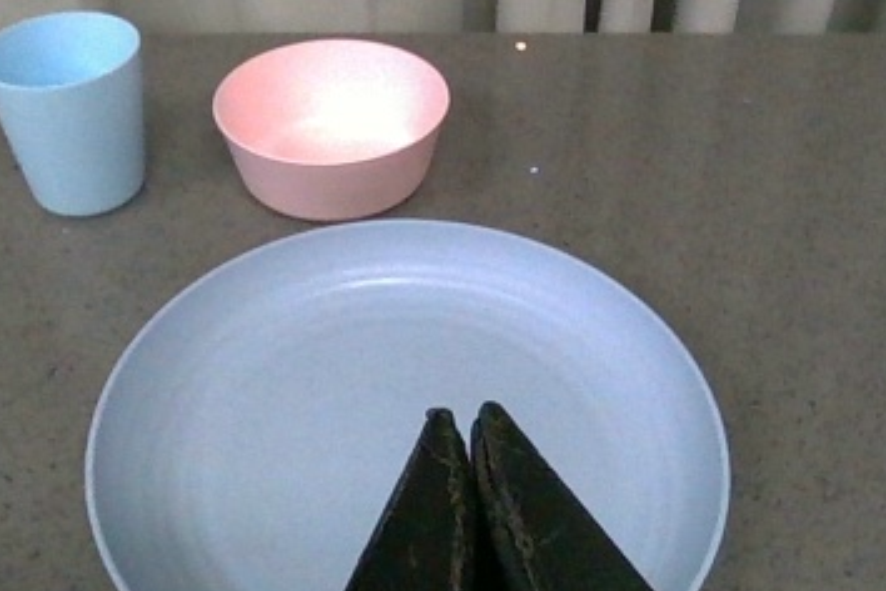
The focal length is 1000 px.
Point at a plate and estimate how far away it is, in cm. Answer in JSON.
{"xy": [259, 416], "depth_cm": 39.0}
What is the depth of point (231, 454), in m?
0.376
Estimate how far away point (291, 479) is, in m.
0.366
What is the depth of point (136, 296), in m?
0.458
